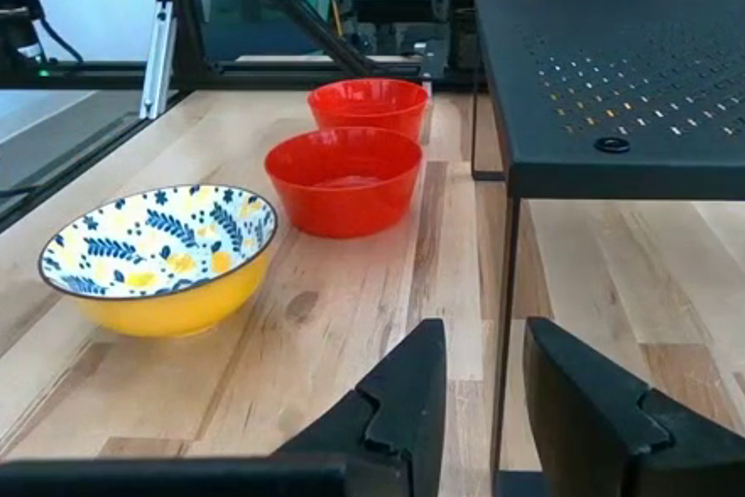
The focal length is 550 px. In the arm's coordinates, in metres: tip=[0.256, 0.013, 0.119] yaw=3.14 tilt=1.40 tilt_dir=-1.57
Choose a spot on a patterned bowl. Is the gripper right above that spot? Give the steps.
Patterned bowl: pixel (159, 261)
Spot straight below the gripper: below the image
Gap right in the image ≈ -0.186 m
Gap up in the image ≈ 0.209 m
Image right, in the arm's axes = (cos(yaw), sin(yaw)) = (cos(3.14), sin(3.14)) = (-1.000, 0.002)
Image up, in the arm's axes = (-sin(yaw), cos(yaw)) = (-0.002, -1.000)
Move = gap right × image right + gap up × image up = -0.186 × (-1.000, 0.002) + 0.209 × (-0.002, -1.000) = (0.186, -0.209) m
New position = tip + move = (0.256, 0.013) + (0.186, -0.209) = (0.442, -0.196) m
Distance to move = √(0.186² + (-0.209)²) = 0.280 m
Lined up (within 0.02 m)? 0.280 ≥ 0.02, so no
